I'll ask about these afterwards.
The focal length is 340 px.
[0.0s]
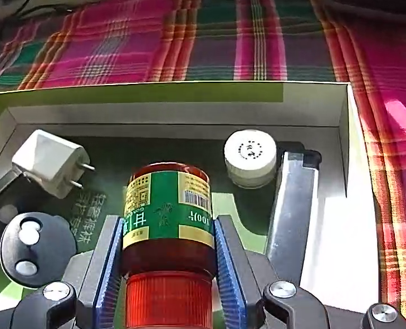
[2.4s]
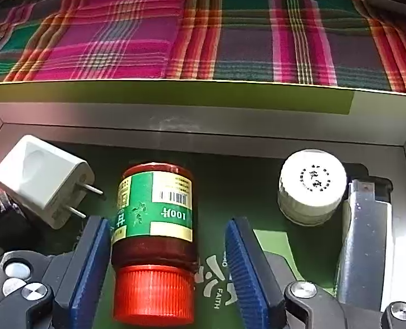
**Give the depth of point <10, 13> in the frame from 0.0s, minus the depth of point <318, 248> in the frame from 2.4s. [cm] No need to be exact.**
24

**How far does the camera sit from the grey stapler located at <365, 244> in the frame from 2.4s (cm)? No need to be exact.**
12

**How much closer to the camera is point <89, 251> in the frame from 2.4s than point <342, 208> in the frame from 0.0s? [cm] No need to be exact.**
7

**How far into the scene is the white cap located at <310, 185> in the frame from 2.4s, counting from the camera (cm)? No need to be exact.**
13

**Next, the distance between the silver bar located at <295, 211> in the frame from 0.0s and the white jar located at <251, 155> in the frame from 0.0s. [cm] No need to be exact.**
4

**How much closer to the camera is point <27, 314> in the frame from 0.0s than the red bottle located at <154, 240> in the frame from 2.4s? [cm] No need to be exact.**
4

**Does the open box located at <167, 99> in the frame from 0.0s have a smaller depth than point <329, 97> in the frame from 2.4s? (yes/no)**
No

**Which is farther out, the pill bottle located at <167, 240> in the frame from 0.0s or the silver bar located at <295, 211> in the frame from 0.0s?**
silver bar

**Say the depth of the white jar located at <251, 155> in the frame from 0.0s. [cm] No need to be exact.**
17

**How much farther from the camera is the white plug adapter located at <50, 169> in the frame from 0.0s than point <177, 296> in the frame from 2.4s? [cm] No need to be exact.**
8

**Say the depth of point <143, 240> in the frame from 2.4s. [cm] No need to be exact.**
11

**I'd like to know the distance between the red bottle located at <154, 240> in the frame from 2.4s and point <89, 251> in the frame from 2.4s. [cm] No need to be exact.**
2

